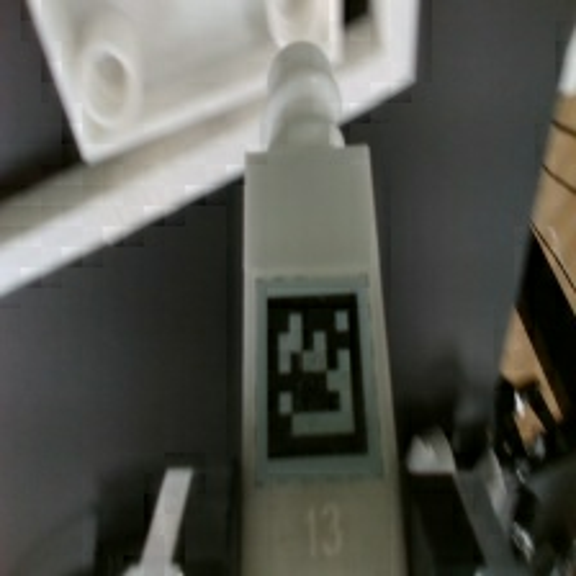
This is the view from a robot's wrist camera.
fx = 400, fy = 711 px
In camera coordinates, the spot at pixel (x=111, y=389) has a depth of 397 mm.
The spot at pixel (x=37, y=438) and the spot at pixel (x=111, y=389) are 82 mm apart.
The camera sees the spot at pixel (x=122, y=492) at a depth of 476 mm.
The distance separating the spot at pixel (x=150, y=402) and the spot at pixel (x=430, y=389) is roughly 338 mm.
